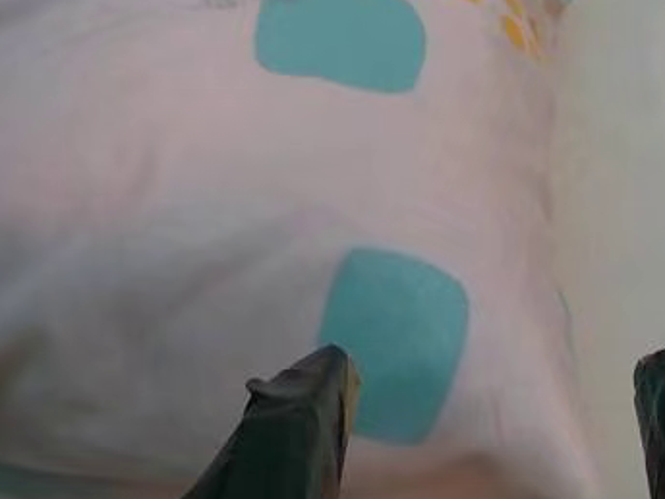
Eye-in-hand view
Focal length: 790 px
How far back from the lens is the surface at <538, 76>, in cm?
30.6
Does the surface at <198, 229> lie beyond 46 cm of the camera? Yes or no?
no
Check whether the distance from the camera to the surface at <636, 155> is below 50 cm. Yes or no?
yes
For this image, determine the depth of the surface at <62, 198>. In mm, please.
207
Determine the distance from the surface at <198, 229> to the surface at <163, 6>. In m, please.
0.081
